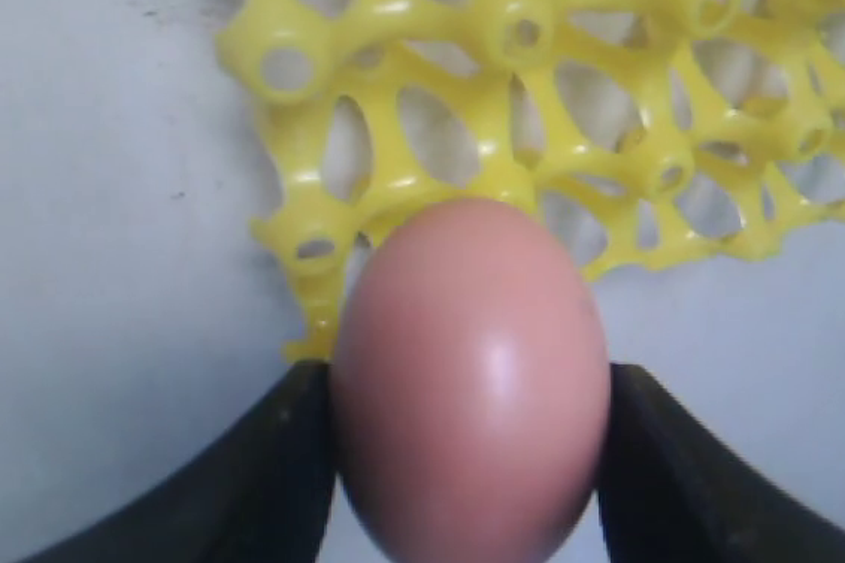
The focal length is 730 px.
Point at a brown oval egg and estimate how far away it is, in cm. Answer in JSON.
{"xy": [472, 375], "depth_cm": 9.6}
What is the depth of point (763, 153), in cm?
22.0
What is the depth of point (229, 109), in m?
0.187
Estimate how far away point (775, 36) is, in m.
0.212
